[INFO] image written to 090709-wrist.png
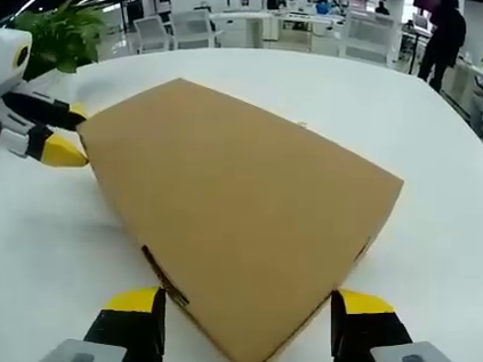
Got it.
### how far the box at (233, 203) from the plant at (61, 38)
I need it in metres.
0.631 metres

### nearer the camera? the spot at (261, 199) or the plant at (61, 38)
The spot at (261, 199)

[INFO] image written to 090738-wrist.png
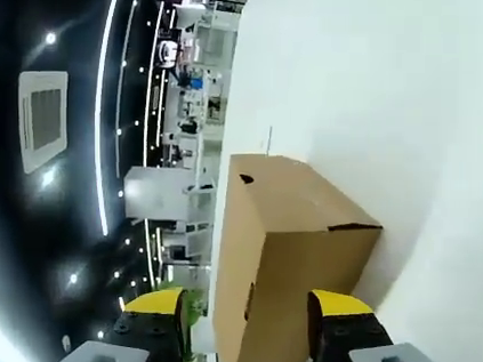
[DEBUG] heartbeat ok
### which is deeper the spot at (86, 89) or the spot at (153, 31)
The spot at (153, 31)

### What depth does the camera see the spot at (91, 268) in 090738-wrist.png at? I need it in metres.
3.347 metres

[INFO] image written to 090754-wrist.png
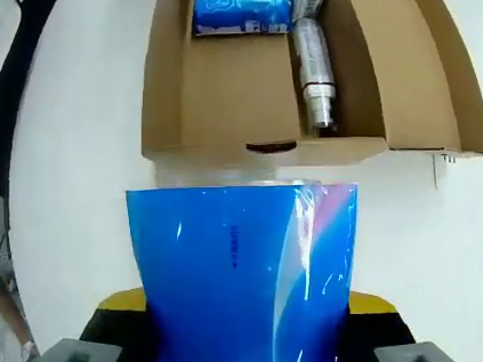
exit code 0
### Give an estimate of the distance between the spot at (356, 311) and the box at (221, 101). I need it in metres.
0.204 metres

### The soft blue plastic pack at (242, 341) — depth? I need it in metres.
0.069 metres

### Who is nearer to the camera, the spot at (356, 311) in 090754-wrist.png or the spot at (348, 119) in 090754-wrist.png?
The spot at (356, 311) in 090754-wrist.png

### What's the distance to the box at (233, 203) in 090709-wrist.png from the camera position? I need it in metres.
0.136 metres

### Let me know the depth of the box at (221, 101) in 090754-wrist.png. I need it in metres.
0.223 metres

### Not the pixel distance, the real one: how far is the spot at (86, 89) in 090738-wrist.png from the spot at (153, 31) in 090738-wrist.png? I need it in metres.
3.595 metres

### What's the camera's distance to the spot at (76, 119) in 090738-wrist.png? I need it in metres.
2.771 metres

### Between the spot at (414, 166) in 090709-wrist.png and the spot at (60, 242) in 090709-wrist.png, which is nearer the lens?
The spot at (60, 242) in 090709-wrist.png

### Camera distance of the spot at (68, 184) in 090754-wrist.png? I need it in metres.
0.225 metres

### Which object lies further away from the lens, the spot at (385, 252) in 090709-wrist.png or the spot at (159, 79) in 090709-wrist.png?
The spot at (159, 79) in 090709-wrist.png

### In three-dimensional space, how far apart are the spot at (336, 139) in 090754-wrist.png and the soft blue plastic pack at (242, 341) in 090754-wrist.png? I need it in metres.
0.111 metres

